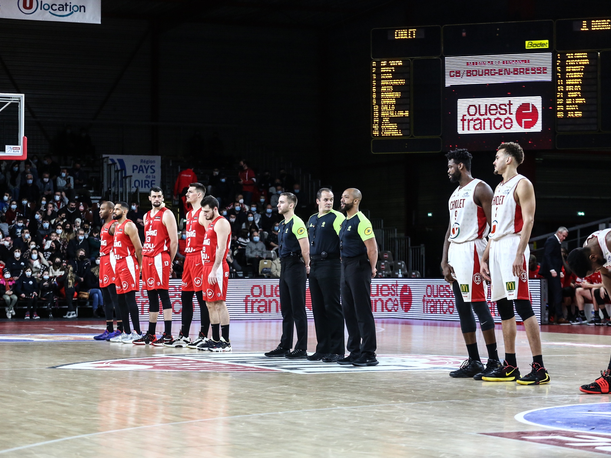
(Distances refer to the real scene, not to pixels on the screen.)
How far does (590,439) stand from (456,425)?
34.4 inches

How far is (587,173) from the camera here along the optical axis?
2754cm

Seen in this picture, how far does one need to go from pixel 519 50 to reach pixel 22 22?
59.8 feet

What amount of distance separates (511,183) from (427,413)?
2.88 metres

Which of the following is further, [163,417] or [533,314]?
[533,314]

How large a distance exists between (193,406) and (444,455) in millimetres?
2402

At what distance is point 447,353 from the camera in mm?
11626

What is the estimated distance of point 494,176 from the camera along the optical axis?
1017 inches

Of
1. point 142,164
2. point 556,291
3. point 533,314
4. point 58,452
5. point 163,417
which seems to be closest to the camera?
point 58,452

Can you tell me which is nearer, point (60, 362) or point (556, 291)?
point (60, 362)

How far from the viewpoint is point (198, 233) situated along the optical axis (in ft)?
39.3

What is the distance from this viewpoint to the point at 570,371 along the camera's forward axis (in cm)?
921

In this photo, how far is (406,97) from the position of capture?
20.5m

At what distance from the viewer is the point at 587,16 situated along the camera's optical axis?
26996 mm

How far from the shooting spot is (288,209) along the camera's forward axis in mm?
10779

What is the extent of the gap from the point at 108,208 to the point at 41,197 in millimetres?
12266

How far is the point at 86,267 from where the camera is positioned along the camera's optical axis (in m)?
20.2

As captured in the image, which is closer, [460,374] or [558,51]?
[460,374]

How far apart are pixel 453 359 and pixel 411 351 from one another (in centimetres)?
127

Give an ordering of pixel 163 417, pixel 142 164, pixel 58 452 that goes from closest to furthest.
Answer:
pixel 58 452 → pixel 163 417 → pixel 142 164

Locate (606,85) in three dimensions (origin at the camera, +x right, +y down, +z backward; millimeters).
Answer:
(6813, -3256, -19653)

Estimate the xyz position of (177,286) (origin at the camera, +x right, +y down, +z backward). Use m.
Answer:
(-2.97, 1.33, -20.32)

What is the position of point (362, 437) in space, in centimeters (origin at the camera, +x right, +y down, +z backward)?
(35, 128, -533)
